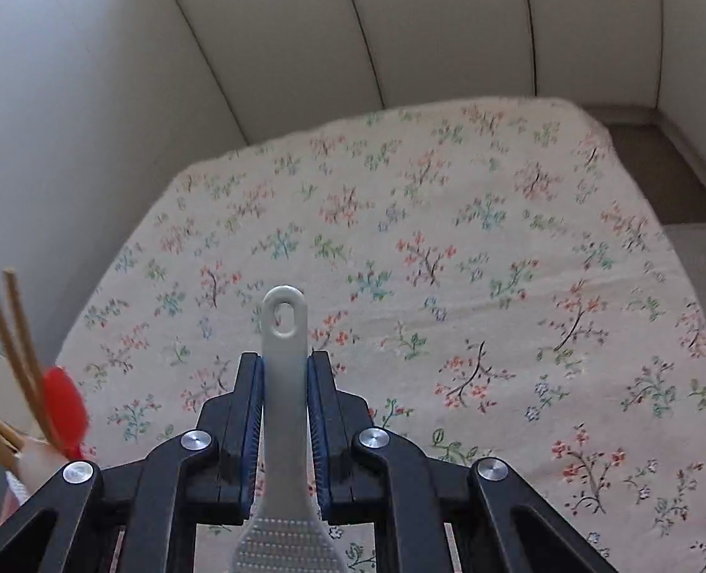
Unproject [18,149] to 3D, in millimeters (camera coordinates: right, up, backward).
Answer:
(-454, 189, -361)

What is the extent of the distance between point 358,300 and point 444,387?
104 mm

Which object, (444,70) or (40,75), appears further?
(444,70)

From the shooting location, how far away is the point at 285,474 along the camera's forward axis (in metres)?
0.11

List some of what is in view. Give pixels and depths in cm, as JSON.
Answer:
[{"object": "small white rice paddle", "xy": [288, 503], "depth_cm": 10.9}, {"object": "table", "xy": [487, 232], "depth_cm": 33.0}, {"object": "chopsticks", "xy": [14, 352], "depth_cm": 10.6}]

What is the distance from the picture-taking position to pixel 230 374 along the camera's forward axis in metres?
0.30

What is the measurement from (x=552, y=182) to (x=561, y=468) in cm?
26.7

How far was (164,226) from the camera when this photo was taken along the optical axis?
0.44 metres

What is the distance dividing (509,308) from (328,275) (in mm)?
158

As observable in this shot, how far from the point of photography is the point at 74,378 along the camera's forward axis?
30.8 cm

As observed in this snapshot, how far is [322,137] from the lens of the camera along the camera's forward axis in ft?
1.54

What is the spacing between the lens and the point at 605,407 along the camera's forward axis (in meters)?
0.21

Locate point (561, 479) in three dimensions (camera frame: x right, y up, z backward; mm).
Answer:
(135, -119, -195)

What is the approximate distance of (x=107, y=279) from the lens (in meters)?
0.38

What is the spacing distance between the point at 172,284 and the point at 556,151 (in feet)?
1.46

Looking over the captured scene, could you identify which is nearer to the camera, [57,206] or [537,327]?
[537,327]

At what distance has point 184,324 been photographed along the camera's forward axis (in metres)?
0.34

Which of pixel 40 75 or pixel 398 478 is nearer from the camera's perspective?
pixel 398 478
